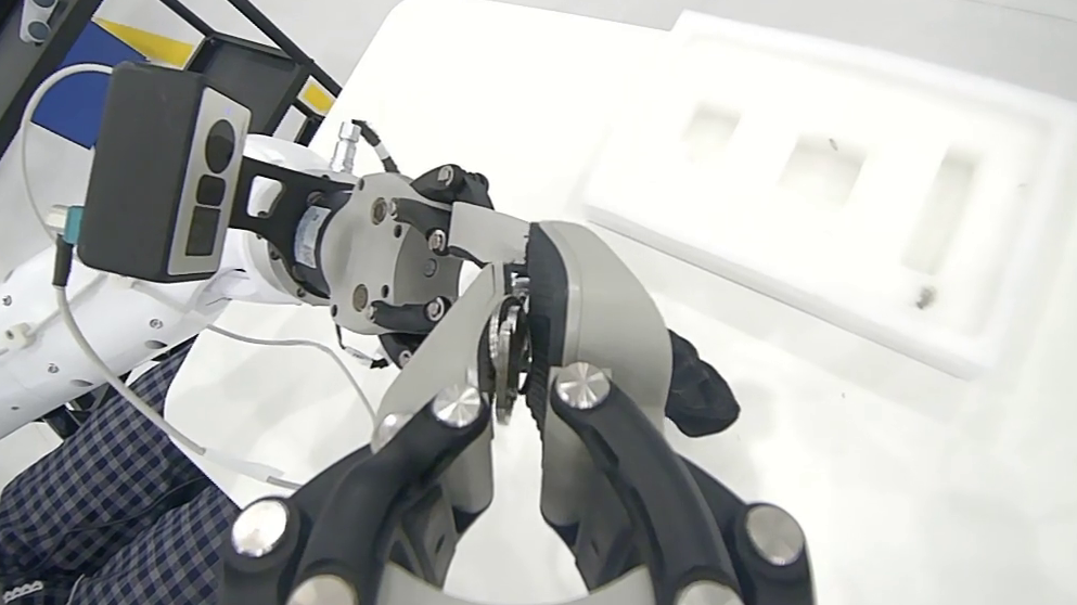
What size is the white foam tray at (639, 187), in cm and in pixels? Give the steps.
Actual size ≈ 33.2 cm
Opposite edges: (637, 81), (1034, 248)
Apparent size = √((1034 - 637)² + (248 - 81)²) = 431 px
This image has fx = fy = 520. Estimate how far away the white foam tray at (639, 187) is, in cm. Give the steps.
Depth = focal length × actual size / apparent size = 520 × 33.2 / 431 = 40.1 cm
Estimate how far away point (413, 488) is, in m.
0.08
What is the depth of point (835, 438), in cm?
36.1
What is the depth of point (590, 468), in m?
0.08
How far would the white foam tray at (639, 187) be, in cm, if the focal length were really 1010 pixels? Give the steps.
Depth = focal length × actual size / apparent size = 1010 × 33.2 / 431 = 77.8 cm
